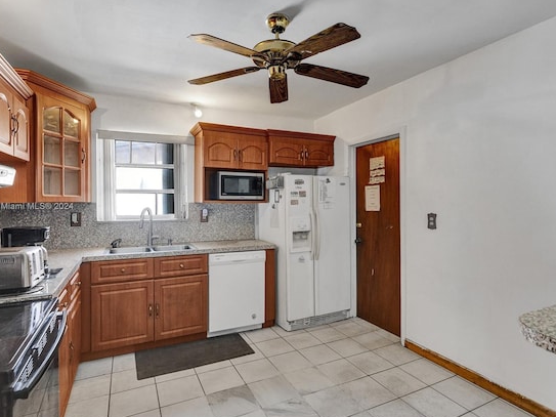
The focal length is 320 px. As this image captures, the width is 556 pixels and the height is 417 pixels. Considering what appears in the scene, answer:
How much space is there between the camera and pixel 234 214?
3.88 m

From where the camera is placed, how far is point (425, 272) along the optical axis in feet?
9.26

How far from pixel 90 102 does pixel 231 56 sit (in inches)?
58.2

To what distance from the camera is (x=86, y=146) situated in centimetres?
291

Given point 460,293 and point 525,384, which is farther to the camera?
point 460,293

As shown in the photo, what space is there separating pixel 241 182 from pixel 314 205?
0.84 meters

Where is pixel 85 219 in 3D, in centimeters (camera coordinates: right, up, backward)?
(-193, -11, -317)

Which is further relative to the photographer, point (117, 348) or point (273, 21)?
point (117, 348)

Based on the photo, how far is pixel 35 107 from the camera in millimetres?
2393

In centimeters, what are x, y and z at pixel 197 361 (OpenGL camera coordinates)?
(-70, -131, -275)

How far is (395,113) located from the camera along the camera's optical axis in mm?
3088

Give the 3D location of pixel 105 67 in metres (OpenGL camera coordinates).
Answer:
(-1.40, 1.15, -2.57)

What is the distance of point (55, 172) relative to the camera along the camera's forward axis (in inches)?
103

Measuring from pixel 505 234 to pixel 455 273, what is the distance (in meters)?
0.50

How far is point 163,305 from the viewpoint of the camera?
2950mm

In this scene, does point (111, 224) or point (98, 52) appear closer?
point (98, 52)

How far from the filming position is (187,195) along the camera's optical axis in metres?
3.63

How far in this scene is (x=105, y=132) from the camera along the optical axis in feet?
10.6

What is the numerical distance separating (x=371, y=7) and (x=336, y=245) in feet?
7.79

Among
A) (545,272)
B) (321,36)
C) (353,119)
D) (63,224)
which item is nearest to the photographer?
(321,36)

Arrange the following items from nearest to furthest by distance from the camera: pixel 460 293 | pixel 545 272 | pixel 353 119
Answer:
pixel 545 272 < pixel 460 293 < pixel 353 119

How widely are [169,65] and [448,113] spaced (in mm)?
2275

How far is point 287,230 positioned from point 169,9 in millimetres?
2209
